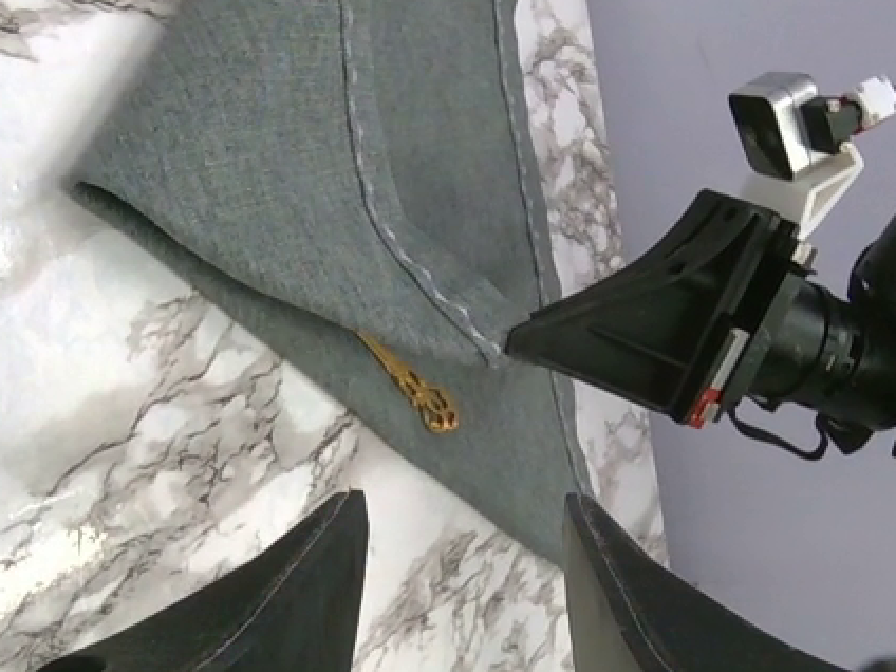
Is the target, the cloth at (315, 146), left or right of where the fingers are?
=> left
Along the approach direction, how far must the gripper still advance to reach the cloth at (315, 146)? (Unit: centimetres)
=> 21.3 cm
